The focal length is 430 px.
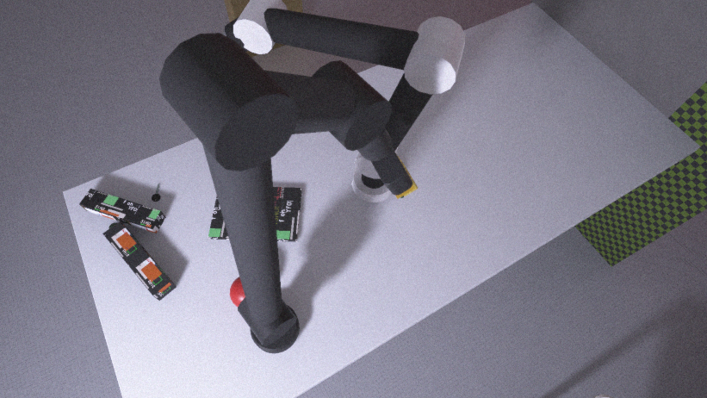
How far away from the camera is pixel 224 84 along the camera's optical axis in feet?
1.014

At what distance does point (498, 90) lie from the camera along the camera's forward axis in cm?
128.3

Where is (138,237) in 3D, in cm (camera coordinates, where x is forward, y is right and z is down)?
(102.5, -51.4, 9.1)

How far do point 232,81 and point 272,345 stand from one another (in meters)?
0.695

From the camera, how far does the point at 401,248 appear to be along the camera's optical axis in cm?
103.0

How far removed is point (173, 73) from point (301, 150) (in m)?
0.833

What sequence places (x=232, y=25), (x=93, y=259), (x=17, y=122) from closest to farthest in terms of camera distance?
(x=232, y=25)
(x=93, y=259)
(x=17, y=122)

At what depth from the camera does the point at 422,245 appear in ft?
3.395

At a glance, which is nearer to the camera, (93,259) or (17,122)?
(93,259)

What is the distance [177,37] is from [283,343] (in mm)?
1986

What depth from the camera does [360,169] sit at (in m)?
0.981

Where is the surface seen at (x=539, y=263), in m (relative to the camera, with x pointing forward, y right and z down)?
(1.725, 0.754, 0.260)

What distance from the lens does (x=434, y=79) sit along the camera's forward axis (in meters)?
0.684

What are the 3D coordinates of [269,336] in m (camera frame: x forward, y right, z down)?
(0.776, -0.151, 0.248)

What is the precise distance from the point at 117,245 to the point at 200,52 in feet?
2.625

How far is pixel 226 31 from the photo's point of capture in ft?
2.858

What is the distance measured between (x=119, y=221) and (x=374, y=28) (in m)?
0.730

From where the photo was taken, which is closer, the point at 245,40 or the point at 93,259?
the point at 245,40

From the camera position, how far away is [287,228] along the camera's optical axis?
103.3cm

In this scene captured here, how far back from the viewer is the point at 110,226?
1034mm

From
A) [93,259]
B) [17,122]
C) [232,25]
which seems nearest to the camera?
[232,25]

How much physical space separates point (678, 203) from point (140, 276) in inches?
61.26
